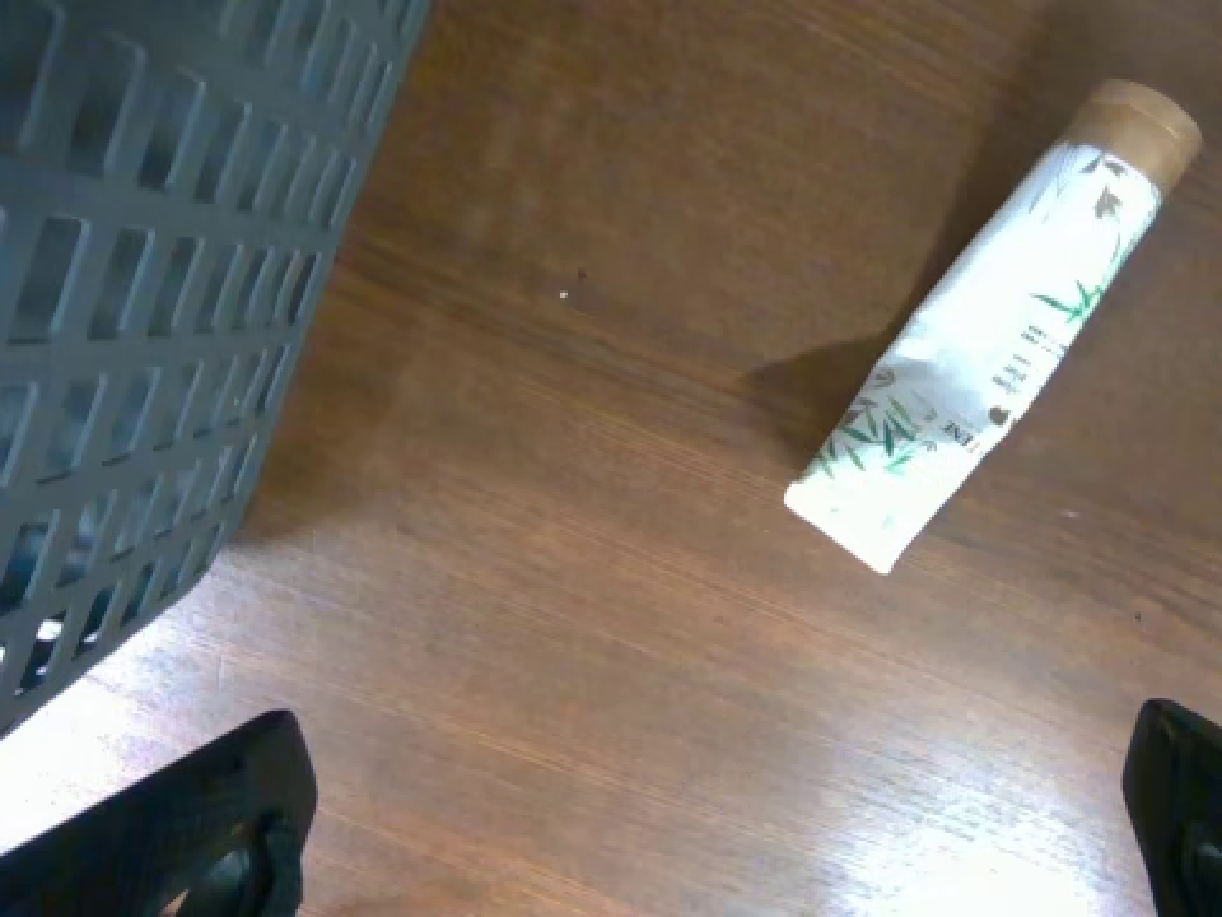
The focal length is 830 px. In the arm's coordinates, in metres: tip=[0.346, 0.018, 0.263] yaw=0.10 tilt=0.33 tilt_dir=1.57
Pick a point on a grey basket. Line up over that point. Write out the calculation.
Grey basket: pixel (143, 131)
Going straight down, the gripper lands at: (700, 458)
Gap right in the image: about -0.122 m
Gap up in the image: about 0.093 m
Image right, in the arm's axes = (cos(yaw), sin(yaw)) = (cos(0.10), sin(0.10)) = (0.995, 0.100)
Image up, in the arm's axes = (-sin(yaw), cos(yaw)) = (-0.100, 0.995)
Move = gap right * image right + gap up * image up = -0.122 * (0.995, 0.100) + 0.093 * (-0.100, 0.995) = (-0.131, 0.080) m
Target = tip + move = (0.346, 0.018) + (-0.131, 0.080) = (0.215, 0.098) m
Length of the move = sqrt((-0.131)^2 + 0.080^2) = 0.153 m
Lined up before the move (within 0.02 m)? 0.153 >= 0.02, so no
